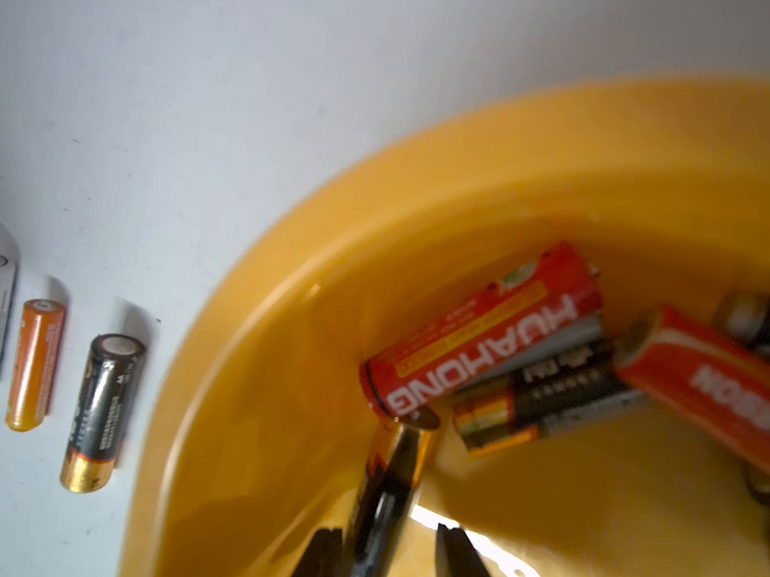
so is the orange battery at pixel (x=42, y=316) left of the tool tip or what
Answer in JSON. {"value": true}
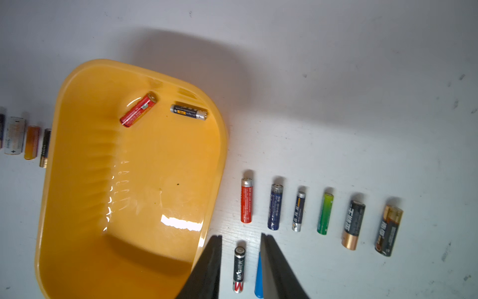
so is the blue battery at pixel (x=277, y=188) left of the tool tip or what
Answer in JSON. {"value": false}
